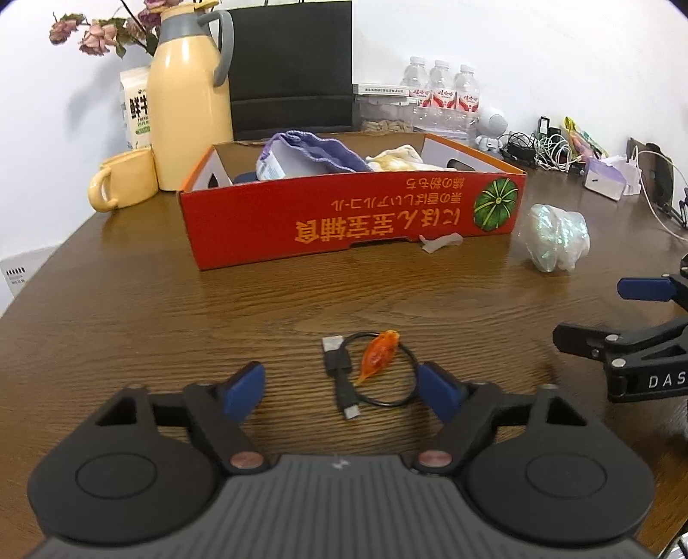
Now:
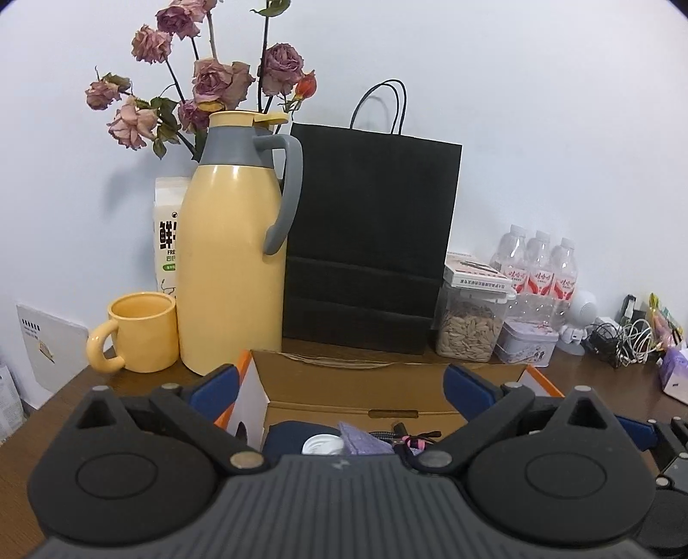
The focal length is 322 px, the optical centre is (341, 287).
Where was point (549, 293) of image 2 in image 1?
[455, 106]
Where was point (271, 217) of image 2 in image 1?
[215, 62]
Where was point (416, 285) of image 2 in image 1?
[333, 102]
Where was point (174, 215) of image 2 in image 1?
[140, 92]
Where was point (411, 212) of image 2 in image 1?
[319, 51]
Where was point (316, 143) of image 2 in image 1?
[240, 20]
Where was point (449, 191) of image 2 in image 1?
[346, 32]
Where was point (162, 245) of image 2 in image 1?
[133, 116]
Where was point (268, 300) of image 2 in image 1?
[221, 120]
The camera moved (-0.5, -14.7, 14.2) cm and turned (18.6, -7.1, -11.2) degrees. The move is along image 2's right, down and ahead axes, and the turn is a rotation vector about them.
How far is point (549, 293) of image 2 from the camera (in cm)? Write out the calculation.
In image 1: (455, 106)
Lens distortion: too large to triangulate
Depth ≈ 52.6 cm
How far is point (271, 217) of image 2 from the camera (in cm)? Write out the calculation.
In image 1: (215, 62)
Lens distortion: too large to triangulate
Depth ≈ 33.5 cm
